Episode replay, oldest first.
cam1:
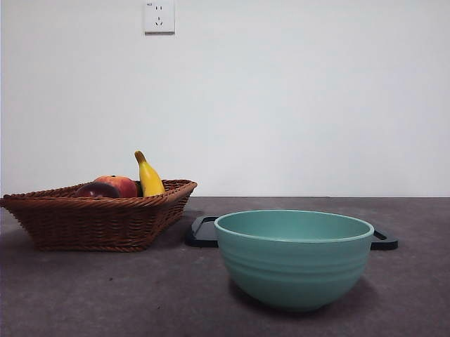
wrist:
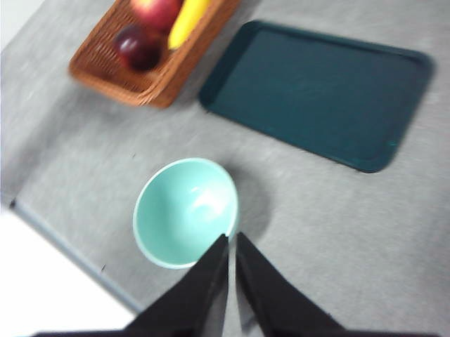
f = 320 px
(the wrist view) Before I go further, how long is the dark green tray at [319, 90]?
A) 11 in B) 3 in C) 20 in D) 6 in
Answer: A
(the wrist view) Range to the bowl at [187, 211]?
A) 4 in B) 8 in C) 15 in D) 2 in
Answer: C
